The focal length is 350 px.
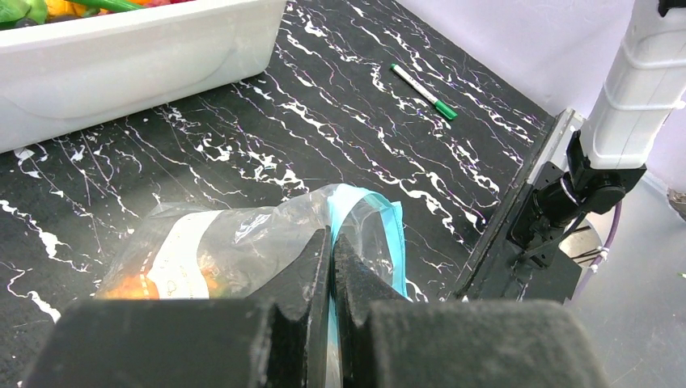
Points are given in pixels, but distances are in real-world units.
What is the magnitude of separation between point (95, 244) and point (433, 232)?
1.248 ft

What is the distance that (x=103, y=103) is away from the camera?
36.2cm

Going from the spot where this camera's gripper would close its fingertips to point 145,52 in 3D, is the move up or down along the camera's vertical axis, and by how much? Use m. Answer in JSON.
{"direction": "up", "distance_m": 0.160}

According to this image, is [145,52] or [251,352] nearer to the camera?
[251,352]

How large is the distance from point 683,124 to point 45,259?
936mm

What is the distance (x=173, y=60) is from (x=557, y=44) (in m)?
0.657

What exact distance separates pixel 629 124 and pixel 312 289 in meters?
0.422

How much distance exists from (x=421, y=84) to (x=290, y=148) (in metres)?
0.287

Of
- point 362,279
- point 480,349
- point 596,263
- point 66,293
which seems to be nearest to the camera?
point 480,349

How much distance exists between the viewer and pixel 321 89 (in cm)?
52.8

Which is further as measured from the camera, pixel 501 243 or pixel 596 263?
pixel 596 263

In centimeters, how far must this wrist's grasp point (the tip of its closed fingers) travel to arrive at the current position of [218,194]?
28.2

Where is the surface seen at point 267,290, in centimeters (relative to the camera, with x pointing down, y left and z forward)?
(2.3, 1.7, 8.6)

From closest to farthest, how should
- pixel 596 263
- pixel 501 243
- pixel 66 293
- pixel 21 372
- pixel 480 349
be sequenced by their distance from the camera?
pixel 480 349 → pixel 21 372 → pixel 66 293 → pixel 501 243 → pixel 596 263

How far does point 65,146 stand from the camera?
373 millimetres

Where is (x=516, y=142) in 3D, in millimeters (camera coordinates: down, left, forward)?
(-95, -311, 602)

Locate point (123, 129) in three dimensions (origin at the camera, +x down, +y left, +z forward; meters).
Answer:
(-0.079, 0.248, 0.403)

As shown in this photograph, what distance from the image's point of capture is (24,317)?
11.49 inches

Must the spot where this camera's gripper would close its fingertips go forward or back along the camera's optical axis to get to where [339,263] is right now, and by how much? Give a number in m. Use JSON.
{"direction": "back", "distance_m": 0.043}

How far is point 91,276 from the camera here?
32.1cm

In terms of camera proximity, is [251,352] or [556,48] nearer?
[251,352]

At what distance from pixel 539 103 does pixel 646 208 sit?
0.268 m

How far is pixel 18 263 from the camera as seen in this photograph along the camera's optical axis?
309 millimetres

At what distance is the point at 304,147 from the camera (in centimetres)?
46.5

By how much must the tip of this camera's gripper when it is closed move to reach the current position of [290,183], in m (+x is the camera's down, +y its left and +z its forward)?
(-0.036, 0.056, 0.283)

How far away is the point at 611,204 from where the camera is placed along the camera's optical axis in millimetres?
434

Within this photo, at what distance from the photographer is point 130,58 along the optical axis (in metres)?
0.332
